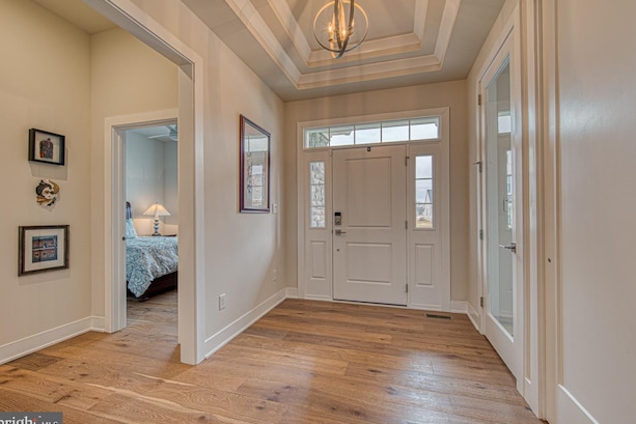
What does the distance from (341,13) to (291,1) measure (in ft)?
2.34

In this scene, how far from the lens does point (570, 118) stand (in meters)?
1.26

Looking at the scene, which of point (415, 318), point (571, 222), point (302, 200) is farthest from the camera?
point (302, 200)

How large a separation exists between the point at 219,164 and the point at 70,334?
2.11 metres

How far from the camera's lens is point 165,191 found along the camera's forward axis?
21.7 feet

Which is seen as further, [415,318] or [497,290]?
[415,318]

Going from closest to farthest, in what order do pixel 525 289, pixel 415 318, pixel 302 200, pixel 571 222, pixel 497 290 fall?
pixel 571 222 < pixel 525 289 < pixel 497 290 < pixel 415 318 < pixel 302 200

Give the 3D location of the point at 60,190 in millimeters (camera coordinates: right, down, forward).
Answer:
(-2329, -197, 2486)

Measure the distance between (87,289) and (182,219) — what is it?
5.16ft

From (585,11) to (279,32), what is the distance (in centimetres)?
216

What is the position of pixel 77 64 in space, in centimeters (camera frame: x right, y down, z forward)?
(-232, -142, 265)

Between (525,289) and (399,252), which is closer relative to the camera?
(525,289)

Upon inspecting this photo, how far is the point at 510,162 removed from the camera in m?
1.88

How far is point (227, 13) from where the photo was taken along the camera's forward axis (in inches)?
81.2

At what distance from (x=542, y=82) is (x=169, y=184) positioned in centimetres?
707

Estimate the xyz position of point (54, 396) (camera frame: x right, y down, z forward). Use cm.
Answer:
(-160, 112, 165)

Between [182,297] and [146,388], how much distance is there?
23.0 inches

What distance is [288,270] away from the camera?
144 inches

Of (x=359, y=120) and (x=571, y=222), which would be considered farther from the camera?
(x=359, y=120)

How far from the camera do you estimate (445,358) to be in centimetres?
206

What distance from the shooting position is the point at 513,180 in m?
1.80

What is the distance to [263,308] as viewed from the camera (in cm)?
303

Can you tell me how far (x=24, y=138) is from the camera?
2.24m
